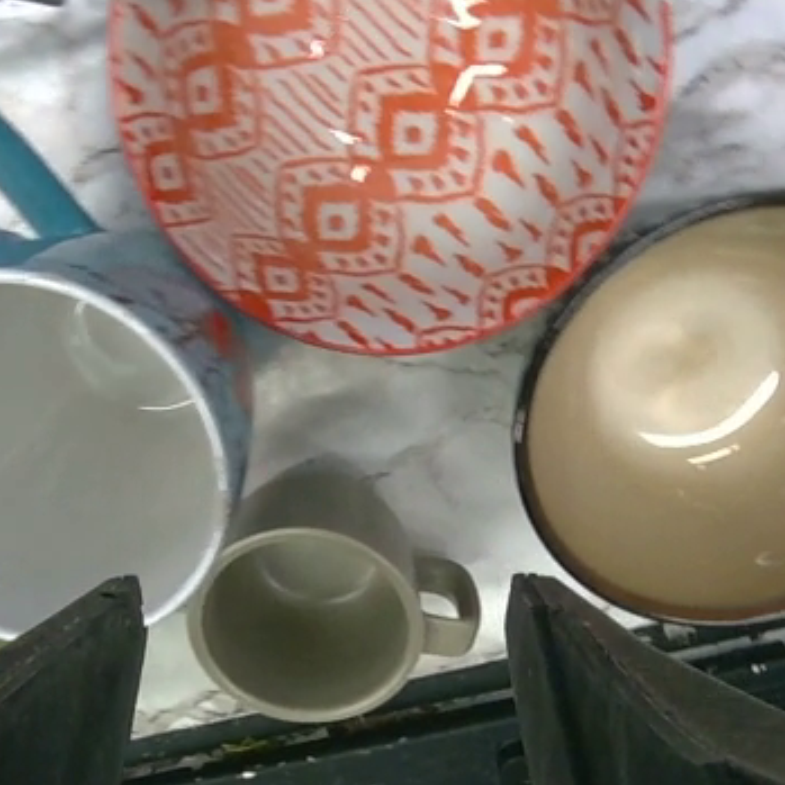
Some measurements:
Query: Would pulling the mug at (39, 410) to the left bring it closer to the centre of the photo?
Result: No
Query: If the frame stays fixed, which way must the picture move to put the mug in the centre, left or right?
Result: Right
